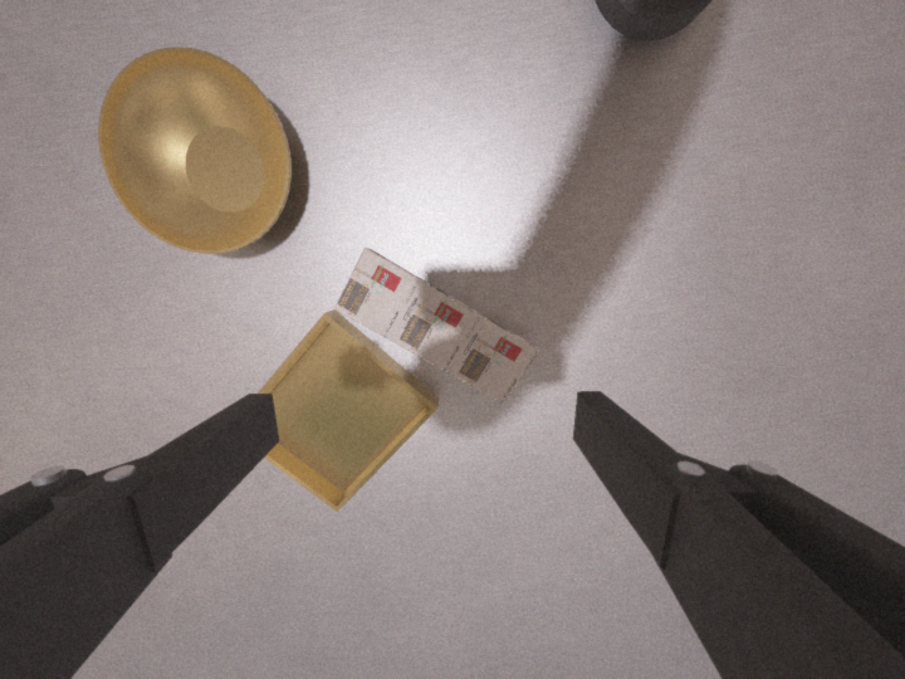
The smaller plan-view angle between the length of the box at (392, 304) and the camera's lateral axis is 30°.
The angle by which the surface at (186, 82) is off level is 42°.
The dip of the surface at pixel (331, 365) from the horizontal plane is 0°.
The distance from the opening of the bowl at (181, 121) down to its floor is 2.9 centimetres.
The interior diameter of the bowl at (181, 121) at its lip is 12.1 centimetres.
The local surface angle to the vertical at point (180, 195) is 60°.
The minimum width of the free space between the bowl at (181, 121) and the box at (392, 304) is 6.0 centimetres.
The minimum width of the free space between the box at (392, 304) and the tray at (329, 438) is 0.6 centimetres.
